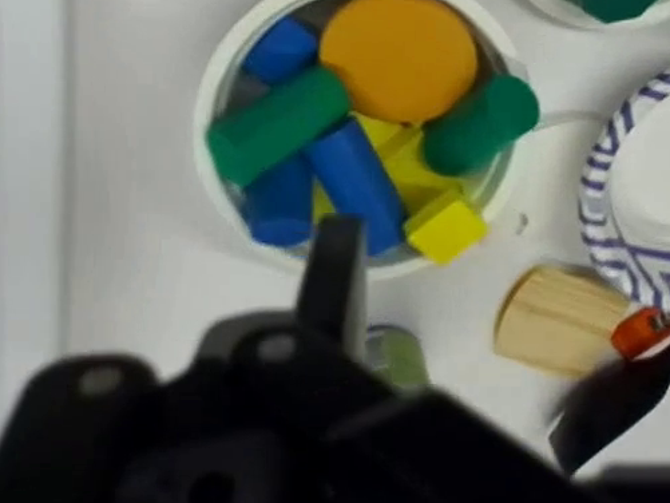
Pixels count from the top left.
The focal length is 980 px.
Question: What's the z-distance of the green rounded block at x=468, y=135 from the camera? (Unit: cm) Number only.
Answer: 44.4

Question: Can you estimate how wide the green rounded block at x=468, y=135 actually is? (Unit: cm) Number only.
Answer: 2.9

